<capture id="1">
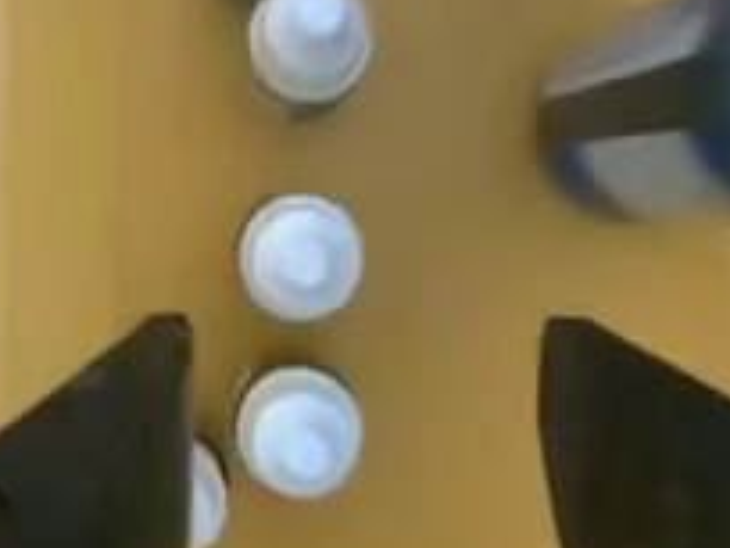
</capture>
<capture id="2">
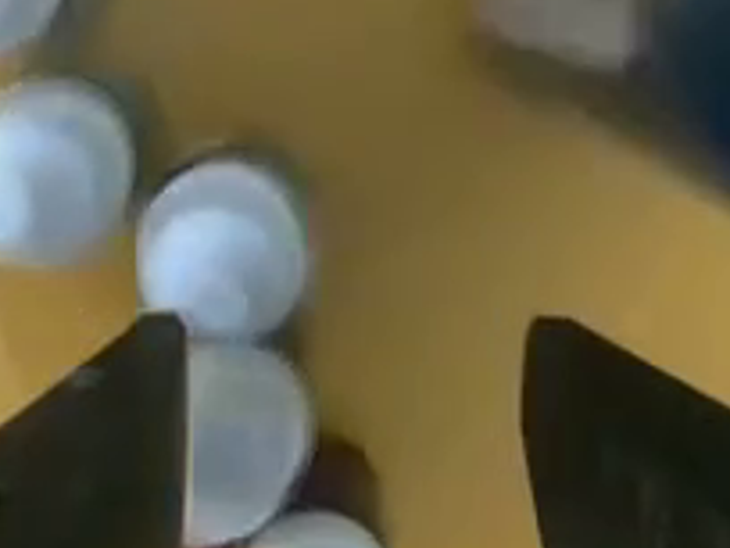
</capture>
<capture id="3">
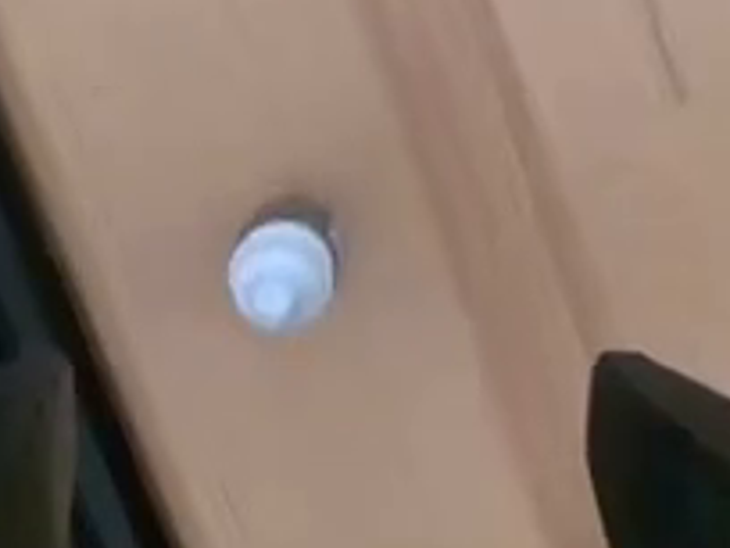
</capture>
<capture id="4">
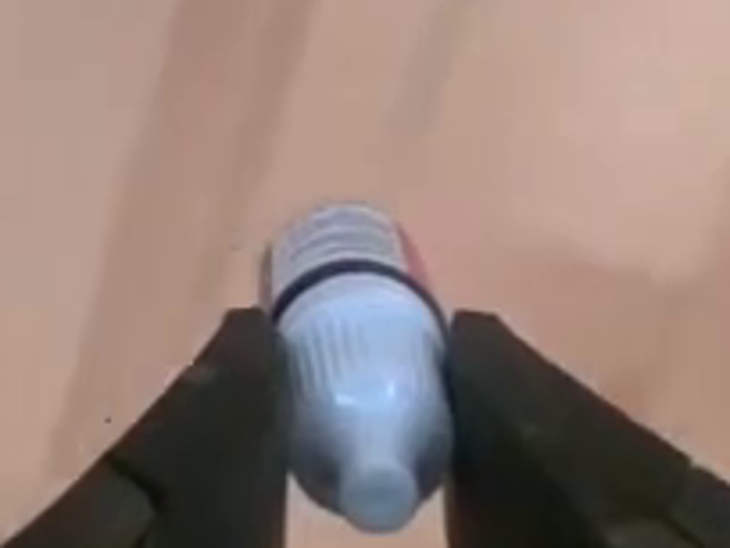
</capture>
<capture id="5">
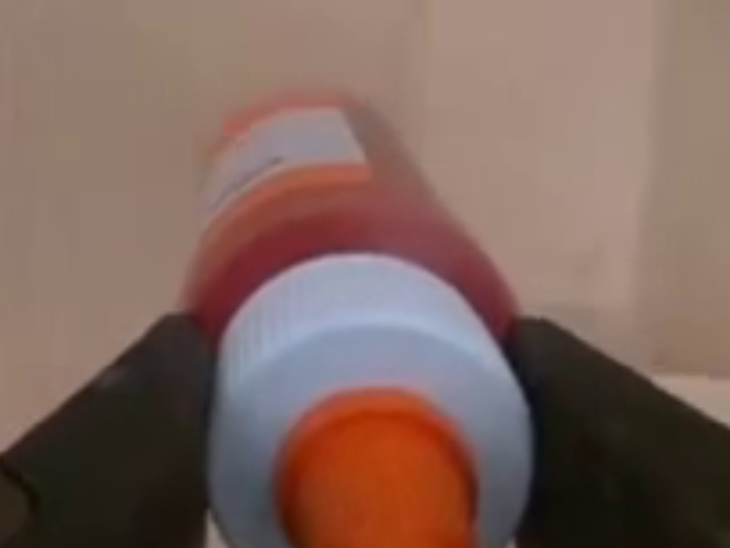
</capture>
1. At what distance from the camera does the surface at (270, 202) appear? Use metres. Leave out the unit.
0.129
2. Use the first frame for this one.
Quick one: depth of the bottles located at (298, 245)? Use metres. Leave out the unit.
0.161
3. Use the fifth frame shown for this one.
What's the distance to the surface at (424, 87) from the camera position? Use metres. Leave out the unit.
0.233
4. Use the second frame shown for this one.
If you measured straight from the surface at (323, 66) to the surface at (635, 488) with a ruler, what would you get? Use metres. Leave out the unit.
0.082
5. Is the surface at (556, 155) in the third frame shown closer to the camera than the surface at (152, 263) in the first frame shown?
No.
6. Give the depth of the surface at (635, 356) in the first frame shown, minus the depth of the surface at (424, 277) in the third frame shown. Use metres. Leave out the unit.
-0.137
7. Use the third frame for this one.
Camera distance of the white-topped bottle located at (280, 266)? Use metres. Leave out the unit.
0.193
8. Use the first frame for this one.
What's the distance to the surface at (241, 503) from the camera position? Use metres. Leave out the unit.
0.202
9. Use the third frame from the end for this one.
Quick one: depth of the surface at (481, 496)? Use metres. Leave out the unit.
0.248
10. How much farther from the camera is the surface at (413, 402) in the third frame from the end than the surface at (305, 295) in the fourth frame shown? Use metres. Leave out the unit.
0.134
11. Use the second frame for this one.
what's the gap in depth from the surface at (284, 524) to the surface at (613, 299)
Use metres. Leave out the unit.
0.027
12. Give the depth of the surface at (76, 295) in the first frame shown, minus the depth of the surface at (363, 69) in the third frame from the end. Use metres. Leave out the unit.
-0.031
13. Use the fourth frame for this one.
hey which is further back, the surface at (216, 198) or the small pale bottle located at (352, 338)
surface at (216, 198)
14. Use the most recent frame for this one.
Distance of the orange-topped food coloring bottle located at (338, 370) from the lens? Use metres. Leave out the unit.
0.098
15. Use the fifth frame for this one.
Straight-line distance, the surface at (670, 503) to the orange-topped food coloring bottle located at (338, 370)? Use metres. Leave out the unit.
0.031
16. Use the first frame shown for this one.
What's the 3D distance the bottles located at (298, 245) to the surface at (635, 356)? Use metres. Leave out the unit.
0.069
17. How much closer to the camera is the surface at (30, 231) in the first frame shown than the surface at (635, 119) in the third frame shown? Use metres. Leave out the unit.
0.033
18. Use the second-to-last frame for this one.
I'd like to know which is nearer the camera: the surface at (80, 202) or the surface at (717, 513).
surface at (717, 513)
